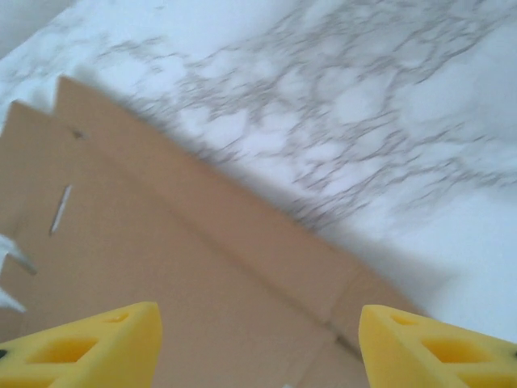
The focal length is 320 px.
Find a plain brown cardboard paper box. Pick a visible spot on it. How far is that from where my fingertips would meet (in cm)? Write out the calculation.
Where the fingertips would meet: at (260, 319), depth ≈ 9.3 cm
Plain brown cardboard paper box: at (327, 280), depth ≈ 19.4 cm
Forward = object depth - fingertip depth = 19.4 - 9.3 = 10.1 cm
Right of the fingertips ≈ 4.2 cm
Down from the fingertips ≈ 1.5 cm
Straight-line distance = √(forward² + right² + down²) = √(10.1² + 4.2² + 1.5²) = 11.0 cm
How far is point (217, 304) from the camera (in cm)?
23.1
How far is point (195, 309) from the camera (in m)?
0.240
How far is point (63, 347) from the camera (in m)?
0.071
